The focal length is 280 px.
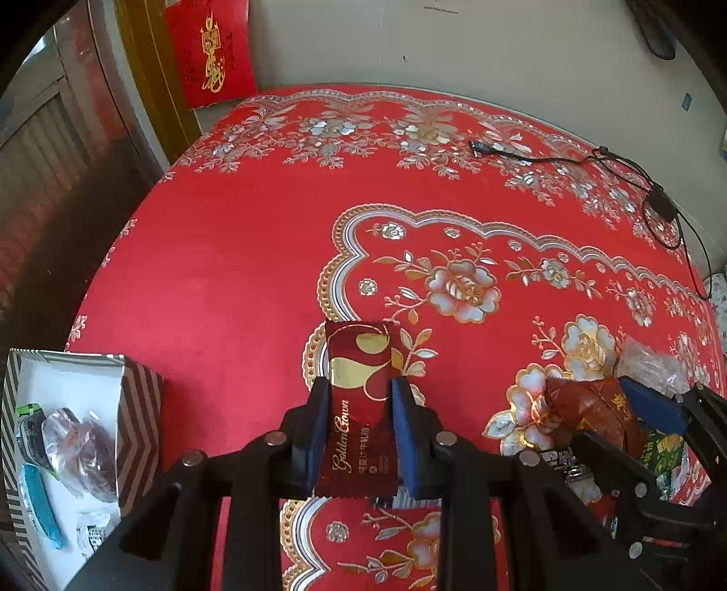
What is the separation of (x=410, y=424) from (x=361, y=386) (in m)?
0.03

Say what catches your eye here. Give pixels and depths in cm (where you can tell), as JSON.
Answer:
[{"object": "black cable", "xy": [636, 181]}, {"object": "round red tablecloth", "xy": [255, 254], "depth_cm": 17.3}, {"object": "striped box", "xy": [136, 409], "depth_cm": 10.1}, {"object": "dark red candy bar", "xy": [358, 409], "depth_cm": 11.2}]

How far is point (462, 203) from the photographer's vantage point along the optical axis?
0.651 ft

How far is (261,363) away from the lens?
0.14 m

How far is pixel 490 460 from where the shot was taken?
69 mm

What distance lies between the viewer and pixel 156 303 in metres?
0.16

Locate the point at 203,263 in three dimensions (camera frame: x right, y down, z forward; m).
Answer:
(-0.109, -0.034, 0.171)

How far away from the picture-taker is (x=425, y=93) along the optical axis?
321 millimetres

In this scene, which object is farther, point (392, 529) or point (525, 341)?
point (525, 341)

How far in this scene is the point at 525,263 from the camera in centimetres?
17.4

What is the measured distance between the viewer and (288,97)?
313 mm

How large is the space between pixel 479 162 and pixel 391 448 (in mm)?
261

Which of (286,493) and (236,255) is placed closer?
(286,493)

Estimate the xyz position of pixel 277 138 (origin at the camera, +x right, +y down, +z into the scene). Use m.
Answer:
(-0.088, -0.187, 0.247)

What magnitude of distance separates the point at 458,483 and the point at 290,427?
0.06 metres

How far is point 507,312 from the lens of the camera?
156 mm

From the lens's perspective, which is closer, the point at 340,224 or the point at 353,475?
the point at 353,475

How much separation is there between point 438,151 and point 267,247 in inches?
7.48
